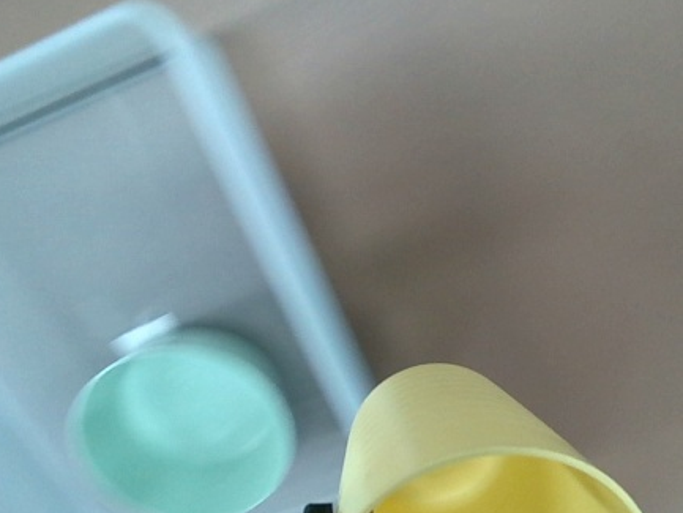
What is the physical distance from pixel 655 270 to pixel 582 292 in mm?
44

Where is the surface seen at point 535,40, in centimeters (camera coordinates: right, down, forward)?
(9.8, -10.8, 31.0)

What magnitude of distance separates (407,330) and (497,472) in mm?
156

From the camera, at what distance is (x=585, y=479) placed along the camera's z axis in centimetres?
16.8

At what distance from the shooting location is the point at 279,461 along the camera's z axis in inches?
14.47

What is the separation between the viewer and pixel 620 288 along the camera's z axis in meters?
0.36

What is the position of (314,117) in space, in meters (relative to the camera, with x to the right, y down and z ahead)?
(-0.013, -0.071, 0.325)

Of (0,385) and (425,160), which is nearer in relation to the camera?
(425,160)

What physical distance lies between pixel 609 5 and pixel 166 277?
27.6cm

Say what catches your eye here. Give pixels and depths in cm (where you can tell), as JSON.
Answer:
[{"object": "pale green bowl", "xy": [182, 425], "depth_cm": 39.7}, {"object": "clear bin", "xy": [234, 160]}]

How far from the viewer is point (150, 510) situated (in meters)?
0.39

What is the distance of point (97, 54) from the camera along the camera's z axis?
0.32 meters

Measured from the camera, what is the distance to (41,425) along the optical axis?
0.40 m

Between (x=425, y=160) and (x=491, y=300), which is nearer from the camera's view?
(x=425, y=160)

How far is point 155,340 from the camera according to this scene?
14.78 inches

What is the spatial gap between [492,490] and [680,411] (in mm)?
249

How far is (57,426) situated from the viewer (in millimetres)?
400

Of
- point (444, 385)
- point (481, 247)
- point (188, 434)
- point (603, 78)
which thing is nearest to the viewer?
point (444, 385)
